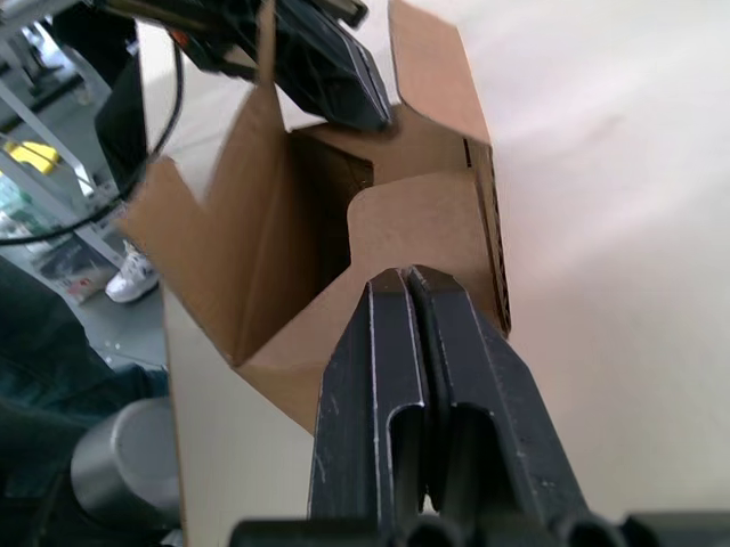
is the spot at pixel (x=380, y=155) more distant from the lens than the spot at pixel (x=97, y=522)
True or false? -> false
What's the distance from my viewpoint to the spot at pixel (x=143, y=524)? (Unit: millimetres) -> 300 mm.
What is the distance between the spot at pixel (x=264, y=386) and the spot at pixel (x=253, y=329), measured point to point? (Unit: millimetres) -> roughly 18 mm
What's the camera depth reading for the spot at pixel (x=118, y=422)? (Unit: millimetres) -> 314 mm from the camera.
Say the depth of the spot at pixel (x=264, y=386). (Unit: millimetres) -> 117 mm from the camera.
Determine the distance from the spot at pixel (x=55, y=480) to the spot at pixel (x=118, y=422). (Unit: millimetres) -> About 52 mm.
